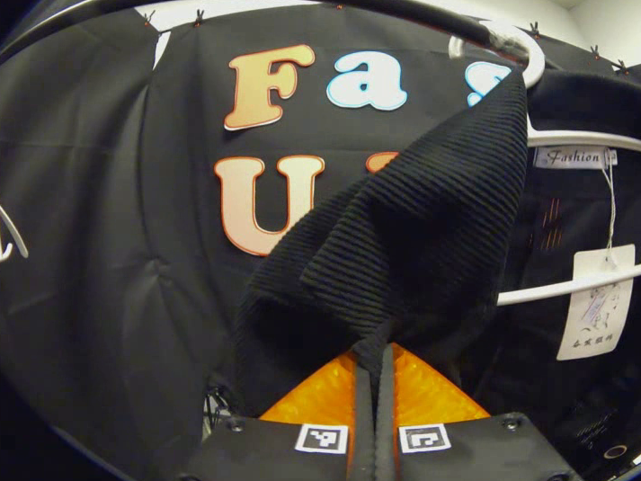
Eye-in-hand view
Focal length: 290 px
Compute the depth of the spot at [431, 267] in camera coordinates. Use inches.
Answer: Approx. 4.5 in
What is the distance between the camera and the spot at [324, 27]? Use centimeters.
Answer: Approx. 73.7 cm
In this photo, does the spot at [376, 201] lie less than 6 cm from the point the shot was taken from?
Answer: No
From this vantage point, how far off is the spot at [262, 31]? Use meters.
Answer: Approx. 0.748 m
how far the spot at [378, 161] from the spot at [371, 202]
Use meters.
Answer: Approx. 0.651 m
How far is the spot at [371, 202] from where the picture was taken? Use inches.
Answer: Approx. 4.3 in
